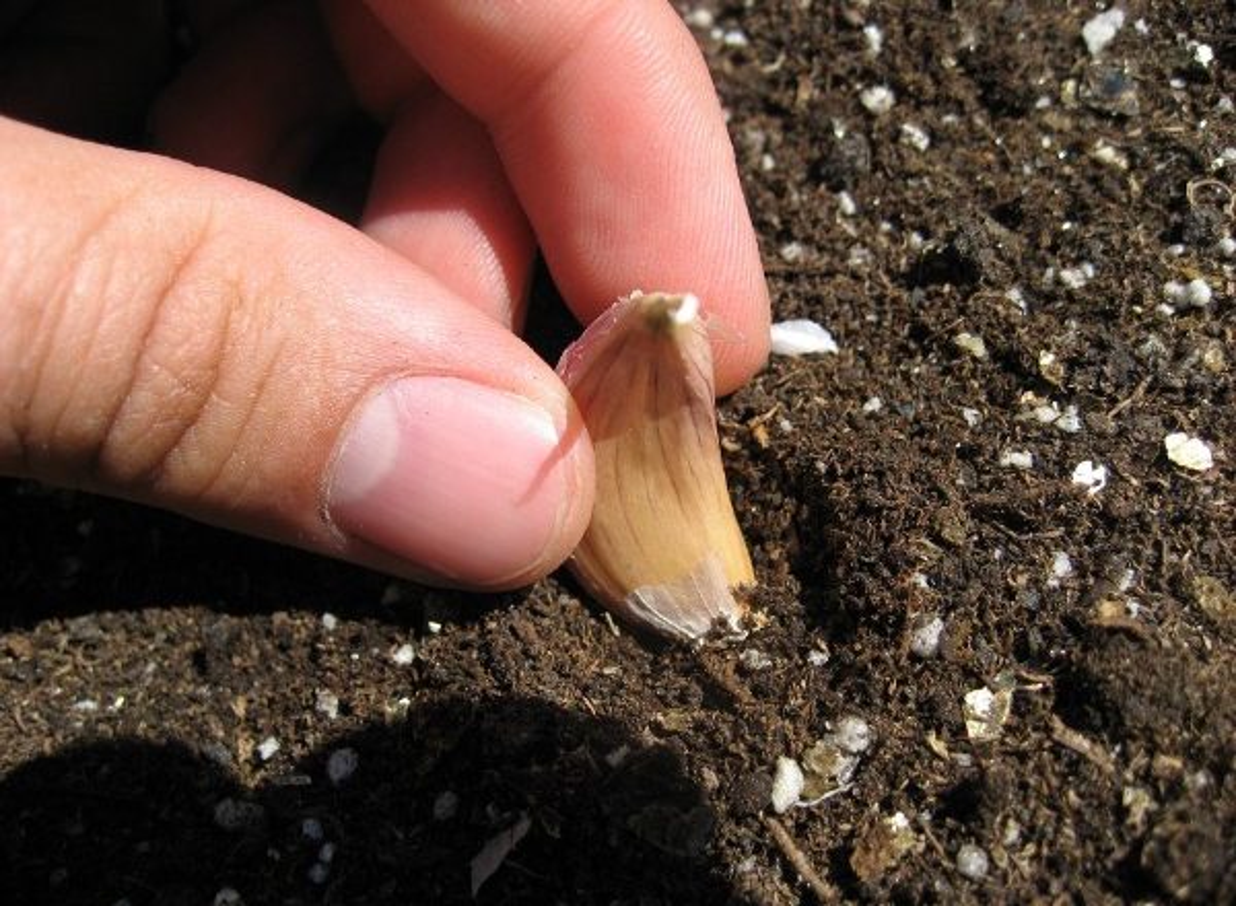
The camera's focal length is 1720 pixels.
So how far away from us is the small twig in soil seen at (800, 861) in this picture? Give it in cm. 10.8 cm.
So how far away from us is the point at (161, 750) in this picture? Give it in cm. 11.8 cm.
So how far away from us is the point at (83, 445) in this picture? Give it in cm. 10.7 cm.
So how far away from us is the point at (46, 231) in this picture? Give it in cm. 10.1 cm.
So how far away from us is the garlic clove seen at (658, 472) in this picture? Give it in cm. 11.6 cm.
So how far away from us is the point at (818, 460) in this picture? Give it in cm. 11.8 cm.
